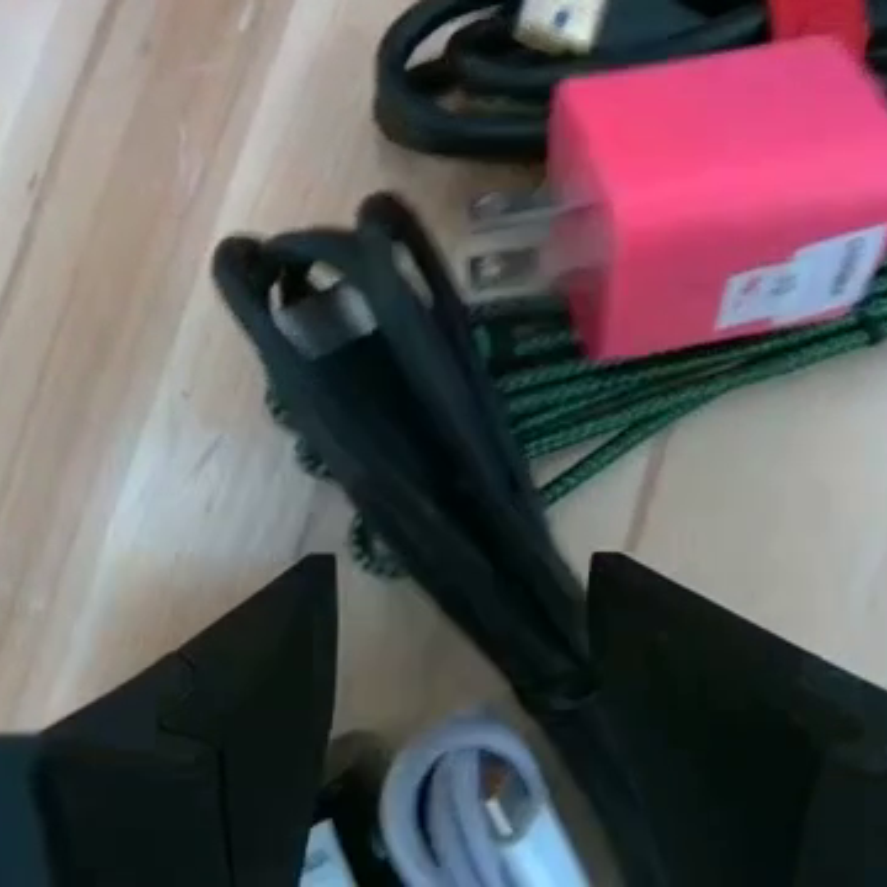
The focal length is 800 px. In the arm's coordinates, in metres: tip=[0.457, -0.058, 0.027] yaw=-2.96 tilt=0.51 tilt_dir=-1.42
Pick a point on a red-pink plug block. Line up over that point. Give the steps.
Red-pink plug block: at (725, 183)
Going straight down, the gripper lands at: (465, 591)
Error right in the image ~ 0.030 m
Error up in the image ~ 0.049 m
Image right, in the arm's axes = (cos(yaw), sin(yaw)) = (cos(-2.96), sin(-2.96)) = (-0.984, -0.181)
Image up, in the arm's axes = (-sin(yaw), cos(yaw)) = (0.181, -0.984)
Move = error right * image right + error up * image up = 0.030 * (-0.984, -0.181) + 0.049 * (0.181, -0.984) = (-0.021, -0.054) m
Target = tip + move = (0.457, -0.058) + (-0.021, -0.054) = (0.436, -0.112) m
Length of the move = sqrt((-0.021)**2 + (-0.054)**2) = 0.058 m
Lined up to begin with (within 0.02 m)? 0.058 >= 0.02, so no
